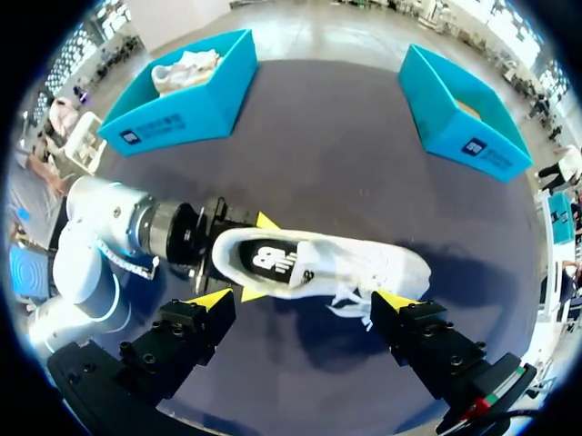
Tell me how far into the scene the sneaker @ (318, 263) sits, measured from the camera. Give it in millimetres. Roughly is fine. Spell it out.

One hundred eighty millimetres.

Tell me how far into the scene the surface at (151, 284) sits, measured from the camera. Give it in millimetres. Roughly is fine. Spell it out.

Two hundred sixty-seven millimetres.

Tell me how far into the scene the surface at (229, 169) sits, measured from the camera. Give it in millimetres. Roughly is fine. Spell it out.

Three hundred twenty millimetres.

